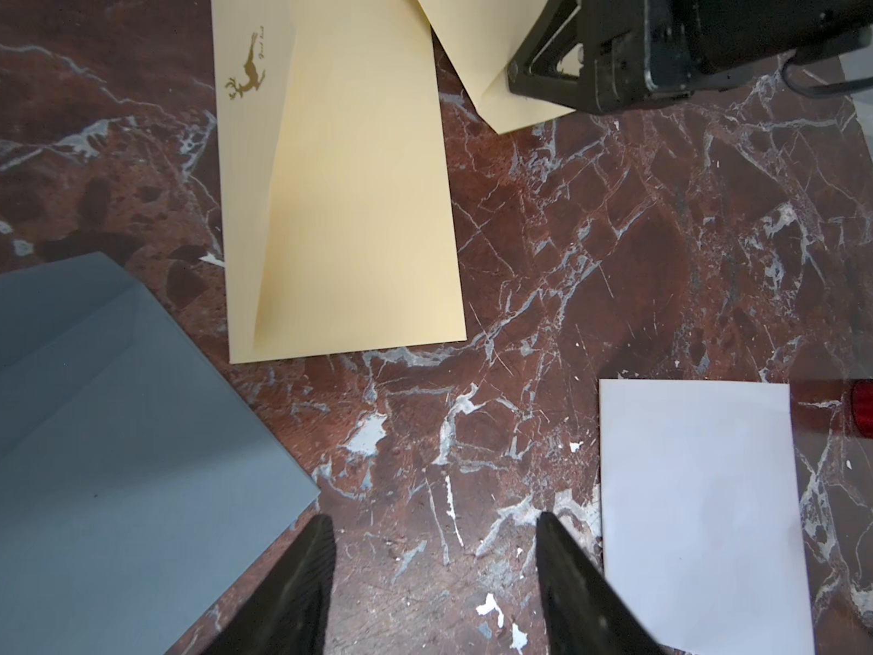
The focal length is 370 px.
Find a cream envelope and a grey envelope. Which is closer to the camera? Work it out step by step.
Cream envelope: at (346, 215), depth: about 18.0 cm
Grey envelope: at (73, 442), depth: about 13.5 cm
Depths: 13.5 < 18.0
Closer: grey envelope
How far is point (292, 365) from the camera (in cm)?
16.5
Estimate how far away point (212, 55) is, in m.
0.171
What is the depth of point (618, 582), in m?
0.209
